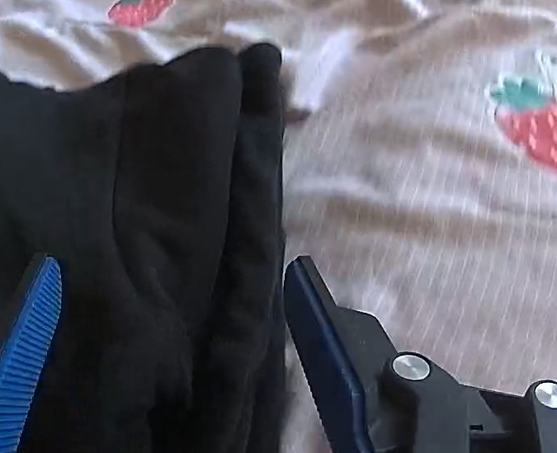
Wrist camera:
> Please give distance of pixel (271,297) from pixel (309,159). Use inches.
Approx. 3.6 in.
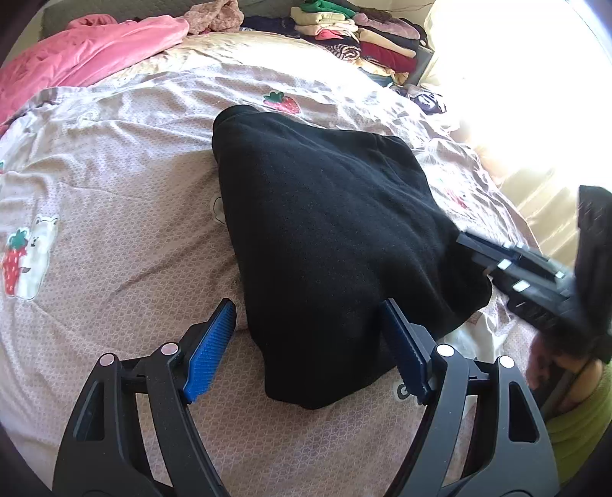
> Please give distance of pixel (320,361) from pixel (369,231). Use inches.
Approx. 2.9 in.
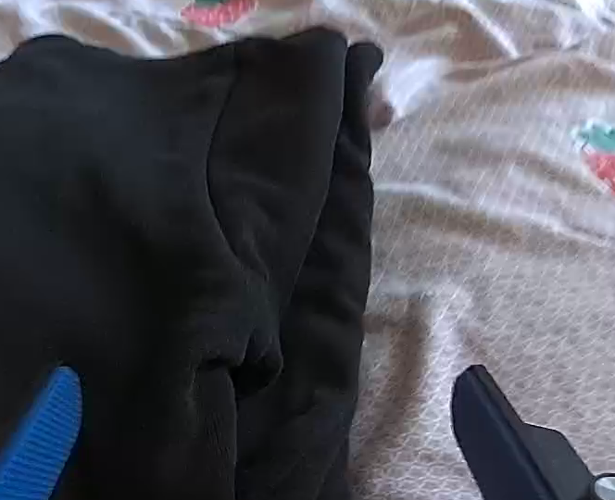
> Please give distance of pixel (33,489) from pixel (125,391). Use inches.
Approx. 2.0 in.
